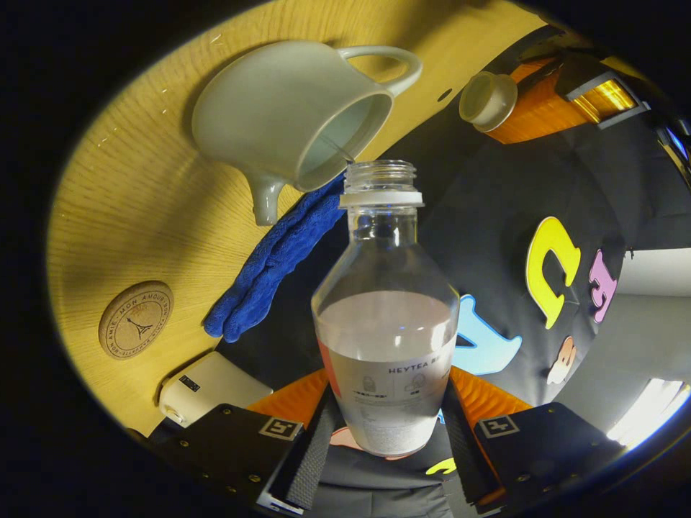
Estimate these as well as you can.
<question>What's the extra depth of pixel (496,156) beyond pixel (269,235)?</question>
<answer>16 cm</answer>
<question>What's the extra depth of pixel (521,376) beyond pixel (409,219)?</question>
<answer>44 cm</answer>
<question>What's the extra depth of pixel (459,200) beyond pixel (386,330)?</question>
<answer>47 cm</answer>
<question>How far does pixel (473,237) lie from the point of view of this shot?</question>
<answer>51 cm</answer>
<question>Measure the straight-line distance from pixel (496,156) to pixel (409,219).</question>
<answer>60 cm</answer>
